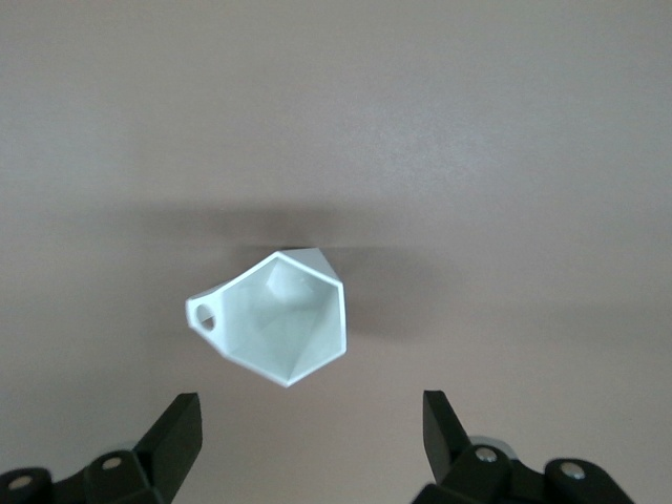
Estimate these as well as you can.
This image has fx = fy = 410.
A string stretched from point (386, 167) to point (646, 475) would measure 0.366 m.
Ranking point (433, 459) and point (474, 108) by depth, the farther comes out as point (474, 108).
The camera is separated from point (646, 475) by 0.369 m.
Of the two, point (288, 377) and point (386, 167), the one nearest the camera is point (288, 377).
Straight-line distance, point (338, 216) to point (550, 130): 0.181 m.
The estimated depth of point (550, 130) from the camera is 0.319 m.
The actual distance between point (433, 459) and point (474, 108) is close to 0.269 m.
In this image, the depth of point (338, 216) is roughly 0.338 m.
